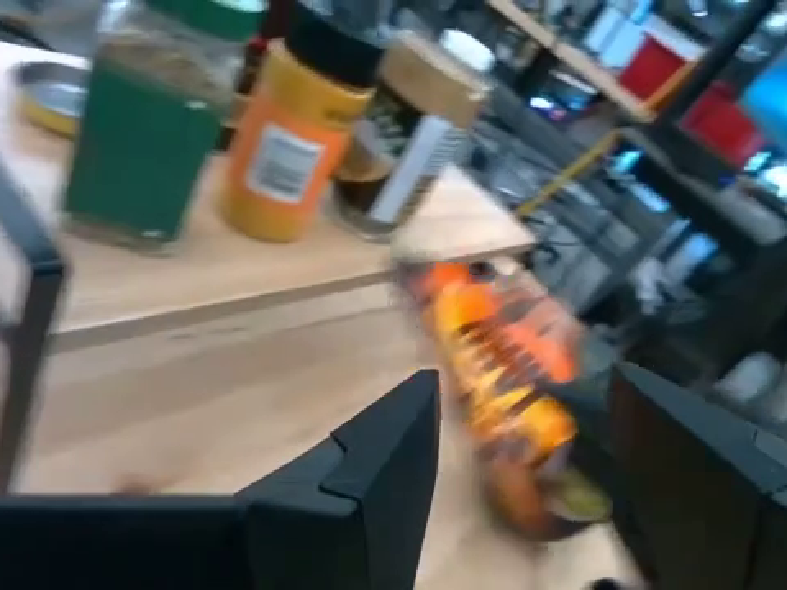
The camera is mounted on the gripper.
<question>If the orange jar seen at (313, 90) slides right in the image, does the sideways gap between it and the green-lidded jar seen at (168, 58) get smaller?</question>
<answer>no</answer>
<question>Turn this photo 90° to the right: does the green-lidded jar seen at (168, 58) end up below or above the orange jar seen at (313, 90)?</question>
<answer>above</answer>
